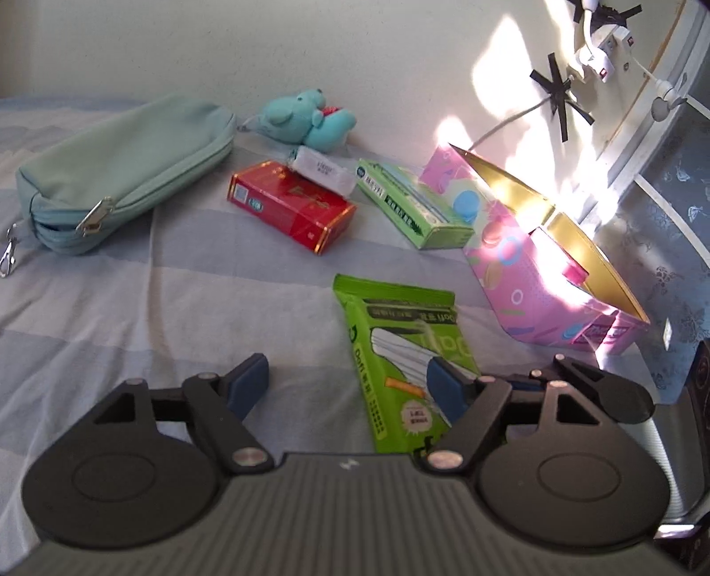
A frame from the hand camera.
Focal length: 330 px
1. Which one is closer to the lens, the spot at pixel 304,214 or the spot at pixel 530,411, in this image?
the spot at pixel 530,411
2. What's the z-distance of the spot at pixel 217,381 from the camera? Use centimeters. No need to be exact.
10 cm
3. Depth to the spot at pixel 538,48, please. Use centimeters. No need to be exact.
37 cm
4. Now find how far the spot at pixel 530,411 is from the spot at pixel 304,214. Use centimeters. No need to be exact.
19 cm
